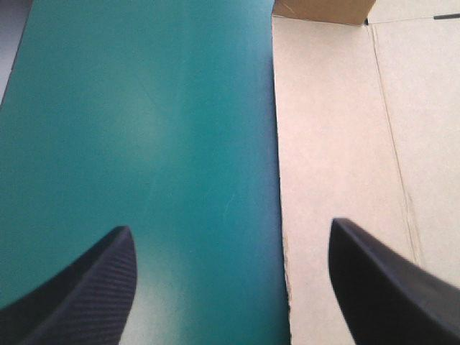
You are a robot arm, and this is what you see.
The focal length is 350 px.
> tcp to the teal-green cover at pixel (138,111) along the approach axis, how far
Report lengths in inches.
9.7
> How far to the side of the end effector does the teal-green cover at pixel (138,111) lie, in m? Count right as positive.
-0.088
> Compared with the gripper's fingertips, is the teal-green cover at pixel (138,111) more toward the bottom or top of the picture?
top
